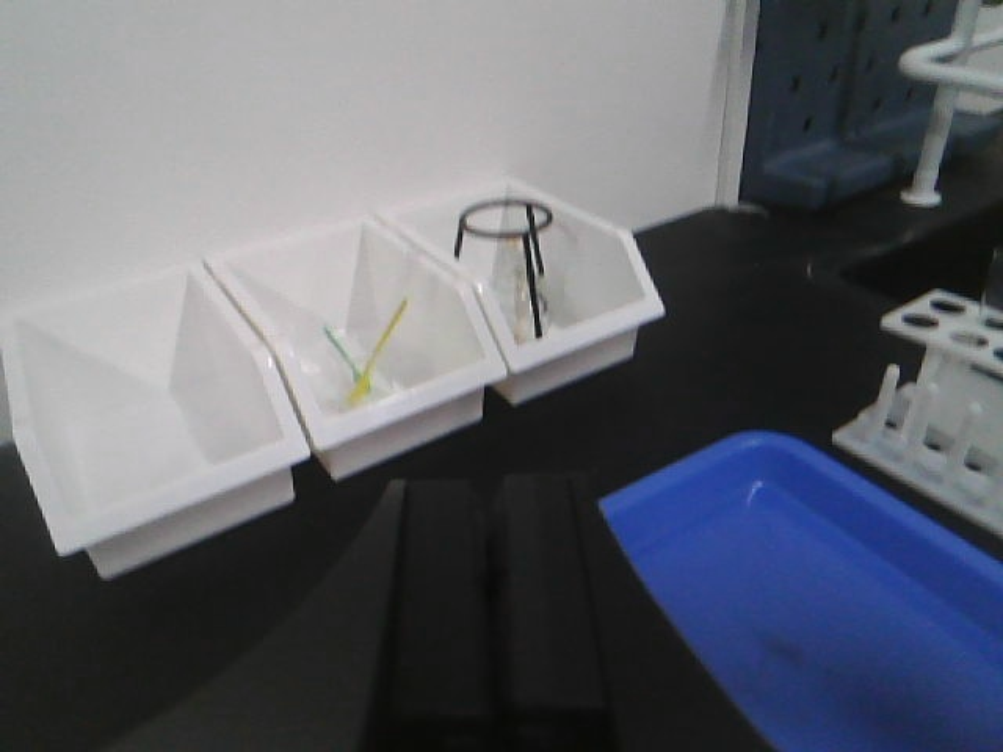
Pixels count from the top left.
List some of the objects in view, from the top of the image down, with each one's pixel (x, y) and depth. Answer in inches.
1. white plastic bin: [312, 290]; 28.3 in
2. white plastic bin: [599, 290]; 27.5 in
3. yellow plastic utensil: [362, 387]; 25.0 in
4. white plastic bin: [149, 420]; 25.6 in
5. white rack with holes: [941, 433]; 20.8 in
6. blue plastic tray: [834, 614]; 17.7 in

